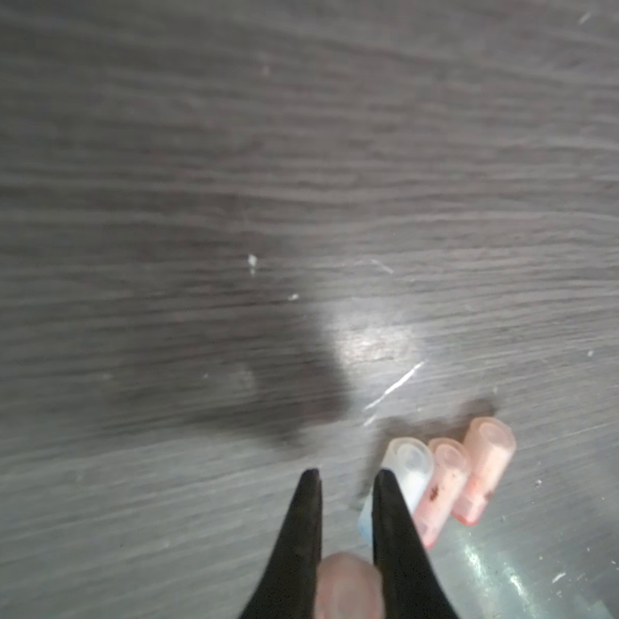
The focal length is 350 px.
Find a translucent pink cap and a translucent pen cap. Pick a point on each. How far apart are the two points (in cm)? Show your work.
Translucent pink cap: pixel (451, 475), depth ≈ 11.3 cm
Translucent pen cap: pixel (488, 441), depth ≈ 11.8 cm
Difference across the image ≈ 1.7 cm
Depth difference = 11.8 - 11.3 = 0.5 cm
Distance = sqrt(difference across the image^2 + depth difference^2) = sqrt(1.7^2 + 0.5^2) = 1.8 cm
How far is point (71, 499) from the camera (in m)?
0.086
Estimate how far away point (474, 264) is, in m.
0.095
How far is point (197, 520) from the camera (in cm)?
10.3
